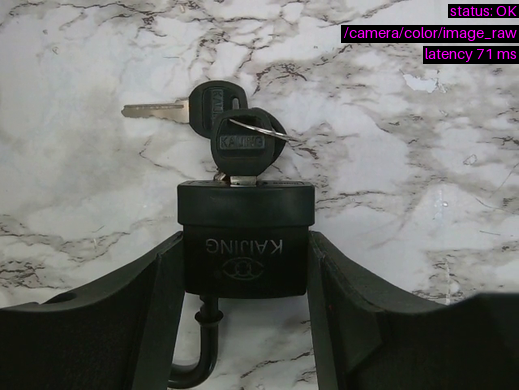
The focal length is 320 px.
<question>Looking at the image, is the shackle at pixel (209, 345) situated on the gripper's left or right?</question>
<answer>left</answer>
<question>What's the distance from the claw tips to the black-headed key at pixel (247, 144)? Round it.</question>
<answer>4 cm</answer>
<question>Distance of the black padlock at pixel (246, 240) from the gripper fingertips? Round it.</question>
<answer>2 cm</answer>
